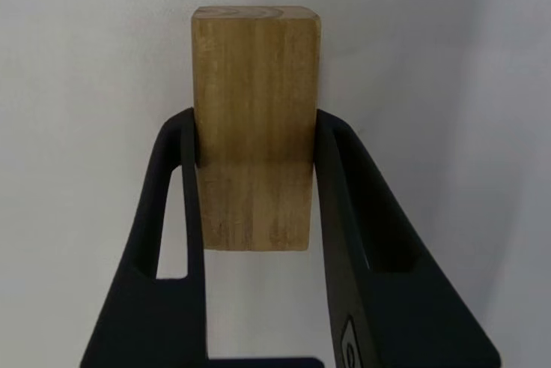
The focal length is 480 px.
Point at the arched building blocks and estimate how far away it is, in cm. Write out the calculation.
Pixel: (254, 125)
Endpoints: (197, 128), (314, 128)
Size in pixels = 314 - 197 = 117 px
Real size ≈ 2.8 cm
Distance from the camera = focal length × real size / size in pixels = 480 × 2.8 / 117 = 11.5 cm
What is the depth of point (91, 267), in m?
0.168
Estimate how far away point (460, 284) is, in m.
0.156
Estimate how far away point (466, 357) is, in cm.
6.2
